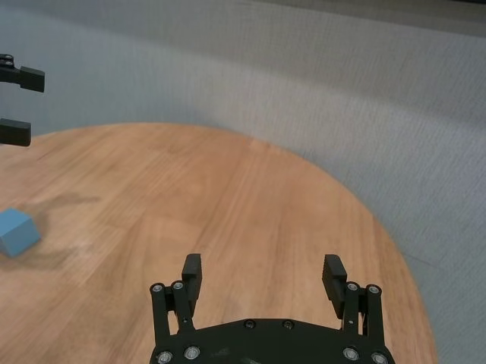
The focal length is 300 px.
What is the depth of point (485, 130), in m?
0.358
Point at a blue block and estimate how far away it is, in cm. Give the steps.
Location: (19, 234)
Endpoints: (20, 211), (20, 252)
Size in pixels = 252 − 211 = 41 px
True size ≈ 4.0 cm
Distance = focal length × true size ÷ size in pixels = 300 × 4.0 ÷ 41 = 29.3 cm
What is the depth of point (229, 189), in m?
0.403
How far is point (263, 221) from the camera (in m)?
0.357
